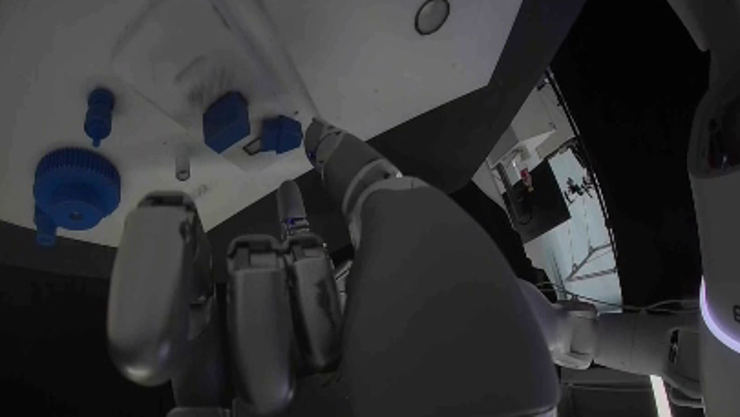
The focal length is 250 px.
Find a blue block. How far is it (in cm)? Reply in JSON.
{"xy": [225, 123], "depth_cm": 10.7}
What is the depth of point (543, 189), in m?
1.302
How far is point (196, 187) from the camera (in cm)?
17.0
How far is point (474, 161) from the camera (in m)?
0.436
